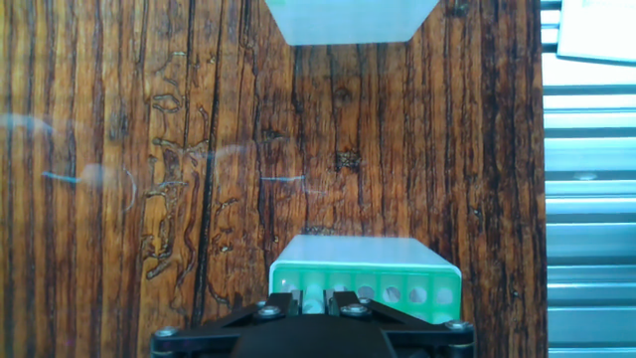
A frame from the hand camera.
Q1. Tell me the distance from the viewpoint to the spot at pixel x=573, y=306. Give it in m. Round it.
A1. About 0.43 metres

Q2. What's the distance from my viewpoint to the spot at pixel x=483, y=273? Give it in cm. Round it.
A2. About 42 centimetres

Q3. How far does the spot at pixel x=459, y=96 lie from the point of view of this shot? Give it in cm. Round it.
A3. About 42 centimetres

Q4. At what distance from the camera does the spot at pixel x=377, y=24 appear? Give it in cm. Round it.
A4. About 36 centimetres

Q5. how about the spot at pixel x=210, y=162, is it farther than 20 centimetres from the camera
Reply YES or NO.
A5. YES

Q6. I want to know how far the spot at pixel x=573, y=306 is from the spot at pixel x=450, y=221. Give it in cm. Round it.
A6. About 14 centimetres

